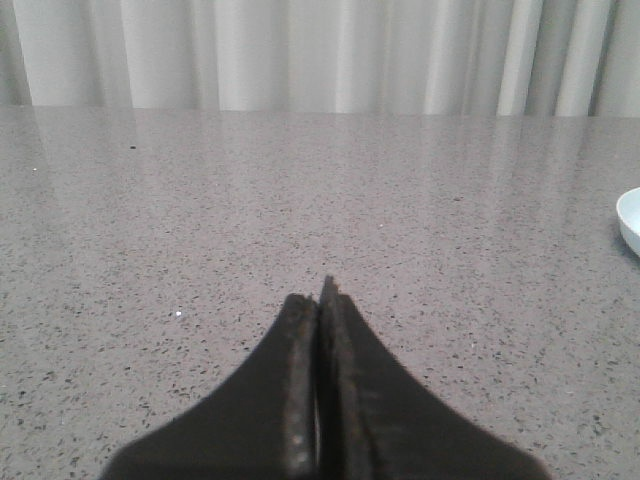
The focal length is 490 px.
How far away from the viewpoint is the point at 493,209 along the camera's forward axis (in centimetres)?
39.6

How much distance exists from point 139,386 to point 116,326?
0.163ft

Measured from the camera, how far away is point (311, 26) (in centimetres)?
70.5

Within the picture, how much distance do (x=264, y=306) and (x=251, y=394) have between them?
19.9cm

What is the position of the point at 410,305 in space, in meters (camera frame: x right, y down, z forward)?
(0.049, 0.048, 0.270)

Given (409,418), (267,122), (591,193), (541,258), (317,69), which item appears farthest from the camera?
(317,69)

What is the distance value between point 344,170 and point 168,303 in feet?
0.85

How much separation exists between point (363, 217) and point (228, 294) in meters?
0.14

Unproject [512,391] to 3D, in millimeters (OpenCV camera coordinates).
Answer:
(82, 74, 212)

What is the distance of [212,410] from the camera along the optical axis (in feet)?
0.22

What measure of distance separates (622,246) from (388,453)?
339 mm

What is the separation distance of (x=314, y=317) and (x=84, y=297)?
215 mm

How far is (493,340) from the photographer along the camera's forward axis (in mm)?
243

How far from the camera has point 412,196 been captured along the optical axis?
421 mm

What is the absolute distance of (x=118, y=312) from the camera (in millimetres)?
264

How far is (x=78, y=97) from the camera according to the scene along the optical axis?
756 millimetres

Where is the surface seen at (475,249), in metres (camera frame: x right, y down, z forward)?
(0.105, 0.021, 0.333)

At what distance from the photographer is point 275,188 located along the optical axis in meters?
0.44

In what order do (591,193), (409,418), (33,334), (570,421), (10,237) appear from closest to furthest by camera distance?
(409,418), (570,421), (33,334), (10,237), (591,193)

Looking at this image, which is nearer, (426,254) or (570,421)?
(570,421)

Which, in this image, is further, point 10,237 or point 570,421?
point 10,237

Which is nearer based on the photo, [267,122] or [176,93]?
[267,122]

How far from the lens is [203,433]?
6.2 centimetres
